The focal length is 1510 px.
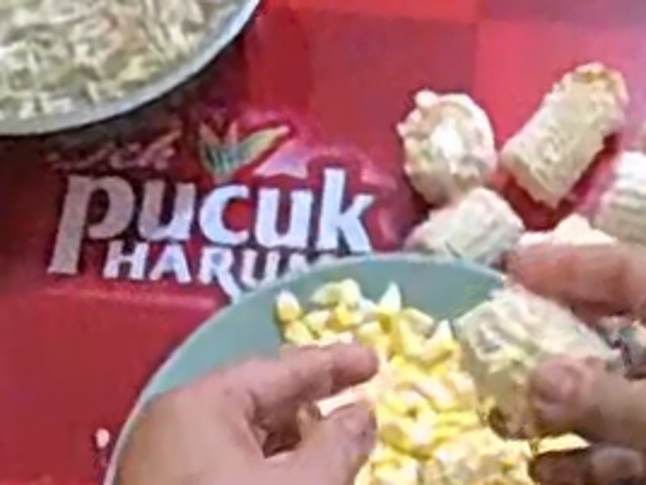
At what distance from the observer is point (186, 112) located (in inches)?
27.39

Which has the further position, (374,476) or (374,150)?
(374,150)

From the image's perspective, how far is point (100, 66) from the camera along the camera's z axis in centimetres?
69.1

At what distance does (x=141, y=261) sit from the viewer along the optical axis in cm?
67.5

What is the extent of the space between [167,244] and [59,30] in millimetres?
109

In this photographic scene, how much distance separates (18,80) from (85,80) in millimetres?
29

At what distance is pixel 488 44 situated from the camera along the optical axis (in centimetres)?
69.5

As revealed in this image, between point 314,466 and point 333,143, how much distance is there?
265 mm

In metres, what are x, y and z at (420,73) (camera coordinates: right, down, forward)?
(0.045, -0.077, 0.694)

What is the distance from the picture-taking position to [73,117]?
0.689 metres

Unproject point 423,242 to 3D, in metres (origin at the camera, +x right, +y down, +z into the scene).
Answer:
(0.042, 0.000, 0.635)

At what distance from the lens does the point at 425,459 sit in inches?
21.99

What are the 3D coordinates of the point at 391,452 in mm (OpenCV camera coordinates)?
(25, 78, 562)

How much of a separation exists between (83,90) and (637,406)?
332 mm

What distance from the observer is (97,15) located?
698 mm

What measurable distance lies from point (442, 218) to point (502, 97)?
79 millimetres

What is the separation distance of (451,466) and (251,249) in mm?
156

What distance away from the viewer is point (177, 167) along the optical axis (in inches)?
27.11

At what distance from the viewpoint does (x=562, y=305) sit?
19.68 inches
